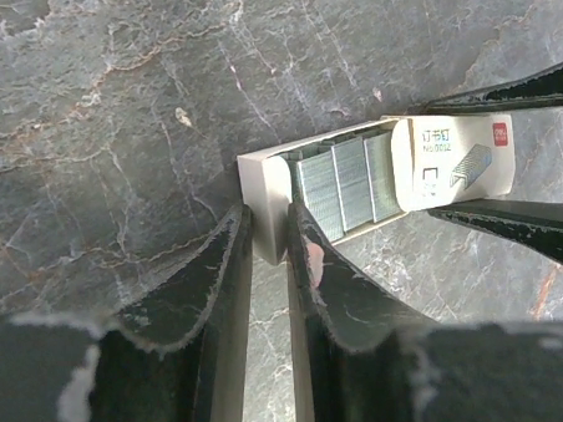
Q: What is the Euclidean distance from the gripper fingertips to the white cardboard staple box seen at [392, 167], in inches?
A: 1.8
